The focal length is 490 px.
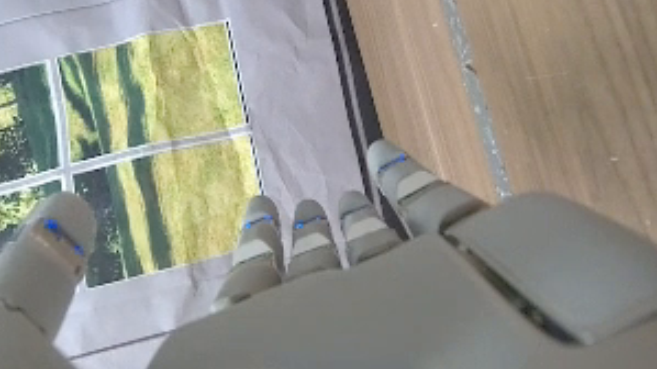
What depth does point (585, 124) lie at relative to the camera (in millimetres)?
190

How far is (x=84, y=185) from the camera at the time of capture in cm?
47.9

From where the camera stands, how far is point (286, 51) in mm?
527

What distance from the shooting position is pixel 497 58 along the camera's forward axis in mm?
241

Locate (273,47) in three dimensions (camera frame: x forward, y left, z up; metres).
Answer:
(0.525, 0.062, 0.138)

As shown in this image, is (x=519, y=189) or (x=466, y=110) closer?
(x=519, y=189)

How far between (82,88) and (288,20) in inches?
9.06

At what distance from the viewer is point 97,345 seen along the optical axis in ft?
1.526

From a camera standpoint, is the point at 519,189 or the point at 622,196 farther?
the point at 519,189

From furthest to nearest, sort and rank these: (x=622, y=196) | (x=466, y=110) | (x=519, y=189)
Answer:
(x=466, y=110), (x=519, y=189), (x=622, y=196)

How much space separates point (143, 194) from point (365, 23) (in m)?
0.270

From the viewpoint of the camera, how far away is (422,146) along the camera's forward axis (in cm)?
39.7

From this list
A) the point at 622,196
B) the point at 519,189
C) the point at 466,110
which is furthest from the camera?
the point at 466,110

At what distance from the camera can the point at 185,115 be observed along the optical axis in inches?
19.78

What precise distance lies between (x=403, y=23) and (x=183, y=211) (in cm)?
27.4

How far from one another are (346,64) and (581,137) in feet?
1.196

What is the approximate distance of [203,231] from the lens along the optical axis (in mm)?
492

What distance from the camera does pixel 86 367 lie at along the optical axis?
1.519ft

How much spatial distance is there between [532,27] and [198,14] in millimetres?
399

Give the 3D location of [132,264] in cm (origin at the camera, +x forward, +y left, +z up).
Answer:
(47.6, 19.5, -7.2)

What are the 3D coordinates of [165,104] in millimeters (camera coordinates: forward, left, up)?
(498, 171, 77)

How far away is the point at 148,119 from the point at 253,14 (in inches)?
6.10
